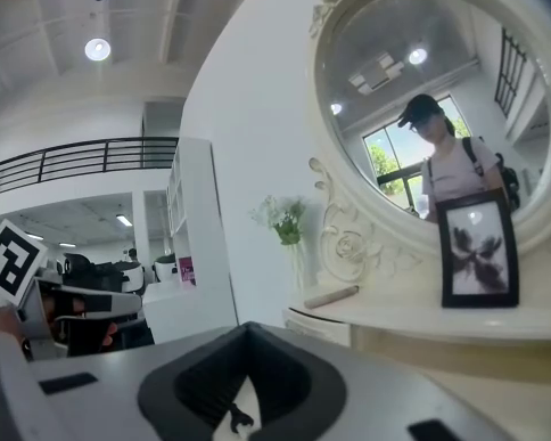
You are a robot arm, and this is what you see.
Prompt: What's the z-distance of pixel (385, 268) from the camera?
Response: Around 0.304 metres.

Prompt: What distance is there between pixel (343, 215) and pixel (206, 144)?
Response: Around 1.313 metres.

Prompt: Nearer to camera: pixel (206, 144), or pixel (260, 259)?
Response: Pixel (260, 259).

Prompt: how far away is pixel (385, 268) from pixel (260, 259)
Response: Around 0.559 metres.

Prompt: what is distance of pixel (343, 215) to the camera
Response: Around 0.379 metres.

